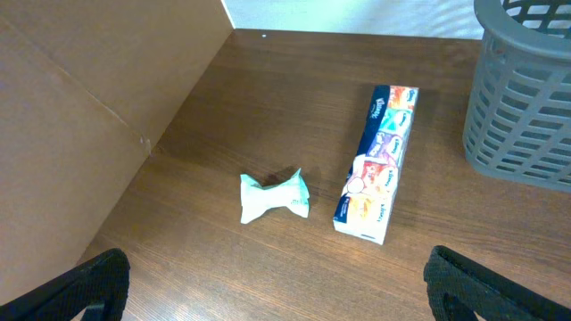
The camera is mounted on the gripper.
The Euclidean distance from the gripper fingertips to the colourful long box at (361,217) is 0.331 m.
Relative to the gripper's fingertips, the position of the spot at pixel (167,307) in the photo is lower.
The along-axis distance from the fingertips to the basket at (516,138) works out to 0.233 m.
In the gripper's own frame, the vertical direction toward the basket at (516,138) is down.
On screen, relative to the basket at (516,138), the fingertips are lower.
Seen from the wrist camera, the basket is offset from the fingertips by 0.261 m right.
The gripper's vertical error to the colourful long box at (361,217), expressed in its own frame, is 0.176 m down.
